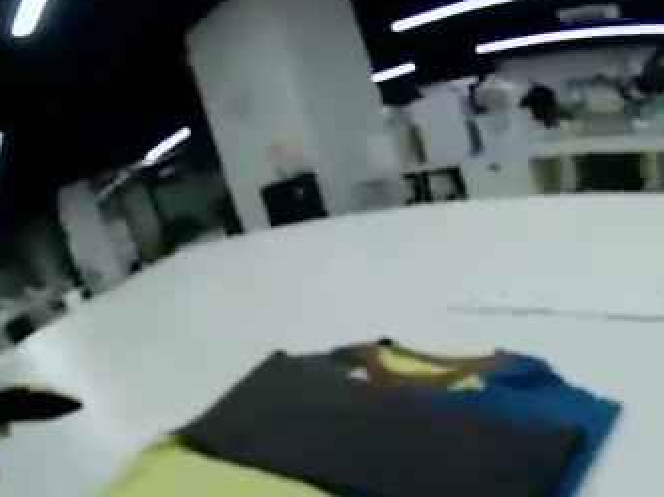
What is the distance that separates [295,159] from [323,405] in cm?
266.8

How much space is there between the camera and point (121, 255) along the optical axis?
18.638ft

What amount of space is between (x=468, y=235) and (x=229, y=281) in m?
0.536

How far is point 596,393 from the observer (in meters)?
0.250

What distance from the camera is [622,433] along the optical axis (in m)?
0.204

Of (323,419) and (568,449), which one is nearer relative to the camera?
(568,449)

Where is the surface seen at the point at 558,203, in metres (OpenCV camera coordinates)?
(0.489, -0.121, 0.831)

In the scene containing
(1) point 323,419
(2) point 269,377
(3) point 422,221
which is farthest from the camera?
(3) point 422,221

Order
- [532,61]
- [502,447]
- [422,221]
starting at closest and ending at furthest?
[502,447], [422,221], [532,61]

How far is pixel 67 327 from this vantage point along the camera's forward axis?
1.187 m

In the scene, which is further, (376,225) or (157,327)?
(376,225)

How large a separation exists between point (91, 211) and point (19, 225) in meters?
1.123

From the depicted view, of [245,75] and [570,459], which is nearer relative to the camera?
[570,459]

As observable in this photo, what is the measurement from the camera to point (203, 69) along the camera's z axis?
3.149 m

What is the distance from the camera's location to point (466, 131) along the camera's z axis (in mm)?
2299

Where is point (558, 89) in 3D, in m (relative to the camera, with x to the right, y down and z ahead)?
(3.400, -2.694, 5.601)

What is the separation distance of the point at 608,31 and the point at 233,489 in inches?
270.94

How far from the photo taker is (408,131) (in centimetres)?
266.6

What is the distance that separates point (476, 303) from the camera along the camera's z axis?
45.7 cm

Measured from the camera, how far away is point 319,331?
508mm

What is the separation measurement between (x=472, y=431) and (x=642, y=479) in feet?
0.386

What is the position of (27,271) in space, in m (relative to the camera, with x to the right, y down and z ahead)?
(-4.133, 0.047, 4.659)

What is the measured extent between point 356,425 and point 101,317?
3.480 feet
